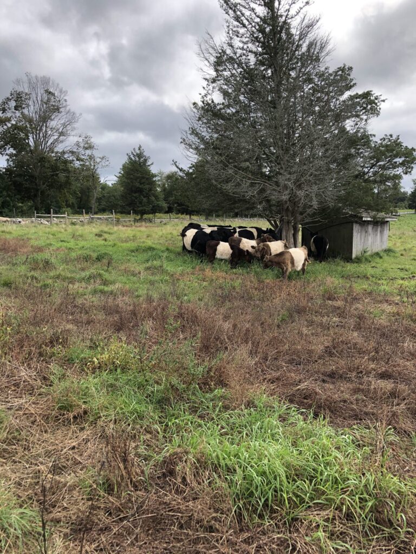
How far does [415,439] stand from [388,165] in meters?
12.4

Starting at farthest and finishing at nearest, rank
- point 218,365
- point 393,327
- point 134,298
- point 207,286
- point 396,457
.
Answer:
1. point 207,286
2. point 134,298
3. point 393,327
4. point 218,365
5. point 396,457

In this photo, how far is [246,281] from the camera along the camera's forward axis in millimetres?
8742

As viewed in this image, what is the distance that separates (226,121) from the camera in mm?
11859

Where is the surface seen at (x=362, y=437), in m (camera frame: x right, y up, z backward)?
(1.32, -1.37, -2.62)

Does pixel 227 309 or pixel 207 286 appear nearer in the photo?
pixel 227 309

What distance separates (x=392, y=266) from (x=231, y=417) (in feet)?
40.8

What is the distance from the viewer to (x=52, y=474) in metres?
2.21

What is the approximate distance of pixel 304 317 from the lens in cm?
579

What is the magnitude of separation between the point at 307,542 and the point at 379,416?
1.57 m

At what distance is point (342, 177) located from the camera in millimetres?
11078

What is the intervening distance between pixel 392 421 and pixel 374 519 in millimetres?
1195

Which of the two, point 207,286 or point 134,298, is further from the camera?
point 207,286

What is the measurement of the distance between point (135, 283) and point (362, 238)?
1202cm

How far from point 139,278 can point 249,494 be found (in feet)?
23.2

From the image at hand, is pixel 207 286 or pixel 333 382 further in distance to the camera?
pixel 207 286

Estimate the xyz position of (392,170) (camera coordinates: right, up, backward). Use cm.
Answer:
(738, 427, -1229)

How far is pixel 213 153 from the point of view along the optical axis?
38.1ft

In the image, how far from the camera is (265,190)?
11.8 metres

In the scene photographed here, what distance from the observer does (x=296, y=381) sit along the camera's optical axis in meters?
3.56

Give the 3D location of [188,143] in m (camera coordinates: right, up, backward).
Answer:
(-0.79, 5.49, -12.60)

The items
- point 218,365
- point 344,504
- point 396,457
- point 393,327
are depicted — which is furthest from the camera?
point 393,327

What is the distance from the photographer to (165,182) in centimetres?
6750
